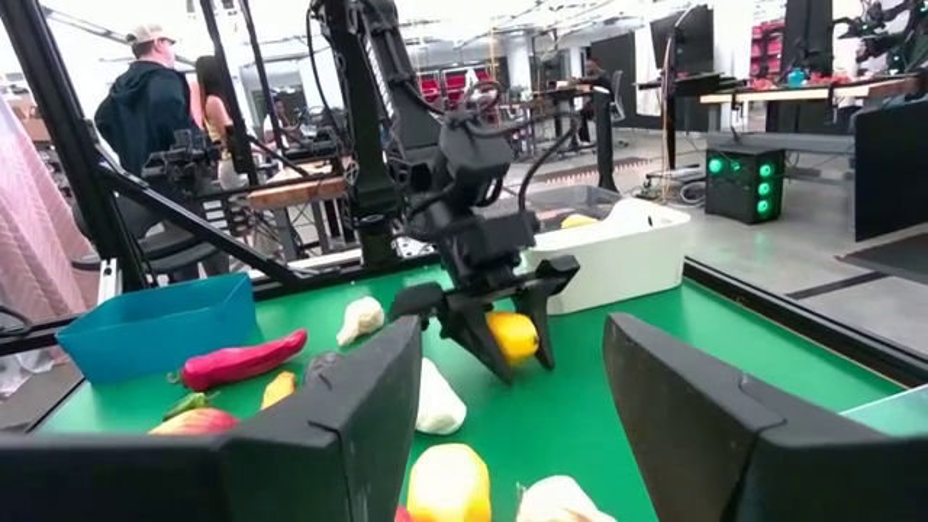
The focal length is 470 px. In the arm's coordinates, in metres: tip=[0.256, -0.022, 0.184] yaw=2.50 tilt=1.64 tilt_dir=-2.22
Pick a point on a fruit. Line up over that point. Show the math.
Fruit: pixel (511, 325)
Going straight down, the gripper lands: below the image
Error right in the image ≈ 0.013 m
Error up in the image ≈ 0.279 m
Image right, in the arm's axes = (cos(yaw), sin(yaw)) = (cos(2.50), sin(2.50)) = (-0.801, 0.598)
Image up, in the arm's axes = (-sin(yaw), cos(yaw)) = (-0.598, -0.801)
Move = error right * image right + error up * image up = 0.013 * (-0.801, 0.598) + 0.279 * (-0.598, -0.801) = (-0.177, -0.216) m
Goal = tip + move = (0.256, -0.022) + (-0.177, -0.216) = (0.079, -0.238) m
Length of the move = sqrt((-0.177)^2 + (-0.216)^2) = 0.279 m
Lined up already (within 0.02 m)? 0.279 >= 0.02, so no
